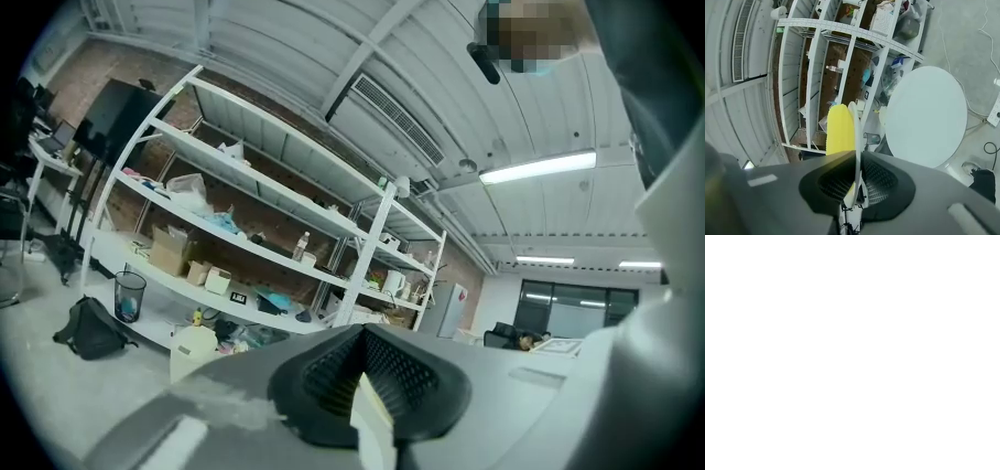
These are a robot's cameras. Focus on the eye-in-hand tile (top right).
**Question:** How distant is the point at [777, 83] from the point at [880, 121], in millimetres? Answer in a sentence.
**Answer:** As the crow flies, the point at [880, 121] to the point at [777, 83] is 2096 millimetres.

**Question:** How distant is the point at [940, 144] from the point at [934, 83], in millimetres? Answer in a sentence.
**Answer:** As the crow flies, the point at [934, 83] to the point at [940, 144] is 231 millimetres.

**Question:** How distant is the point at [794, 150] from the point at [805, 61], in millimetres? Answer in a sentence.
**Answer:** As the crow flies, the point at [805, 61] to the point at [794, 150] is 2543 millimetres.

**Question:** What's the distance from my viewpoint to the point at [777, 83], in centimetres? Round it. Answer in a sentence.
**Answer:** Relative to the camera, the point at [777, 83] sits at a depth of 154 centimetres.

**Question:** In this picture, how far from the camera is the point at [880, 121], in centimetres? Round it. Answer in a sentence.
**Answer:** In camera coordinates, the point at [880, 121] has a depth of 123 centimetres.

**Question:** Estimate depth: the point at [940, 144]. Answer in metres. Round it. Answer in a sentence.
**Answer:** Seen from the camera, the point at [940, 144] lies at a depth of 0.23 metres.

